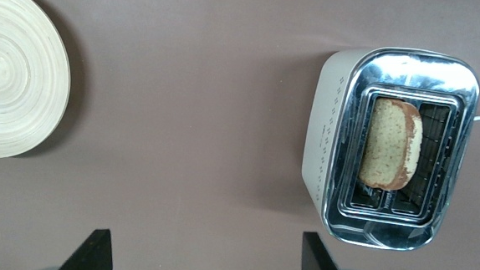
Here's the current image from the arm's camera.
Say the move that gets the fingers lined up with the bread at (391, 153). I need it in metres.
0.190 m right, 0.002 m up

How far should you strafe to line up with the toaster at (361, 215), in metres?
0.177 m right

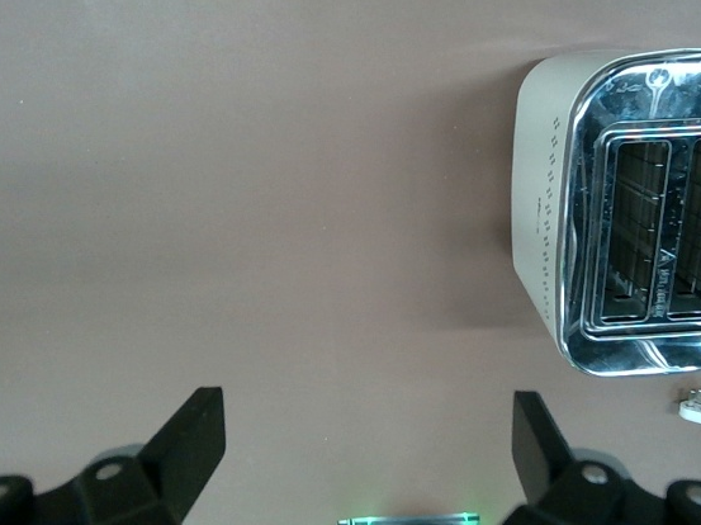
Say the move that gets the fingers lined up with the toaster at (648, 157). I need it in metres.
0.187 m right, 0.084 m up

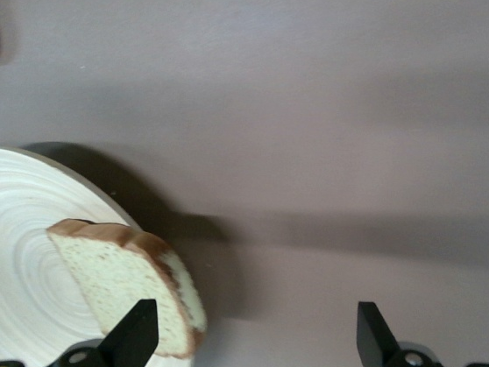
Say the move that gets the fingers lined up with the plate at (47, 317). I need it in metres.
0.237 m left, 0.102 m down

